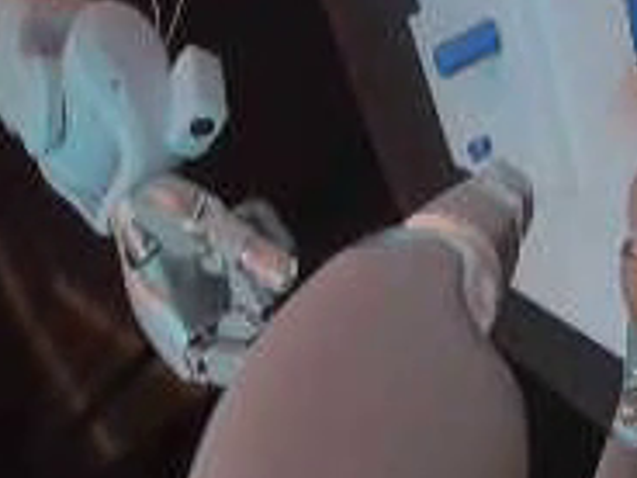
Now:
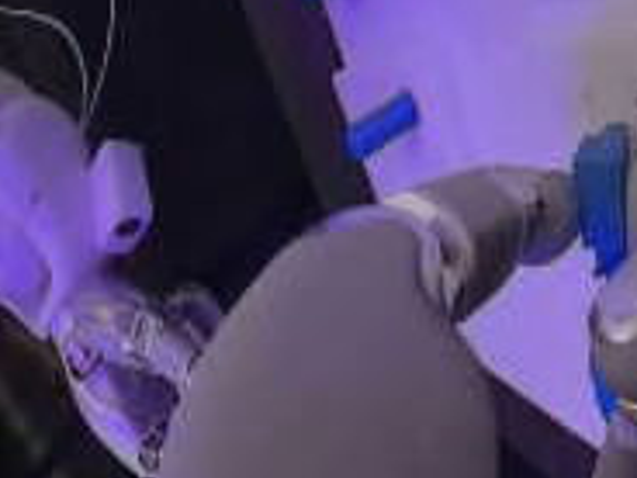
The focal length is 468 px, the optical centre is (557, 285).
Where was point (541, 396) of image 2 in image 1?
[598, 326]
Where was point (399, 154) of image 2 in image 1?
[480, 76]
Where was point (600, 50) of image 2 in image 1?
out of view
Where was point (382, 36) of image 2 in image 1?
out of view
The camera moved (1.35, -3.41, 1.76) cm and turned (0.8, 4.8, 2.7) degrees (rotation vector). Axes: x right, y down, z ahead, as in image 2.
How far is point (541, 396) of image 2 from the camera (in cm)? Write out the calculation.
Match in image 1: (598, 326)
Lens distortion: too large to triangulate
Estimated depth ≈ 32.3 cm
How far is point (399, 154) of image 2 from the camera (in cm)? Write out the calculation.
Match in image 1: (480, 76)
Lens distortion: too large to triangulate
Estimated depth ≈ 27.9 cm
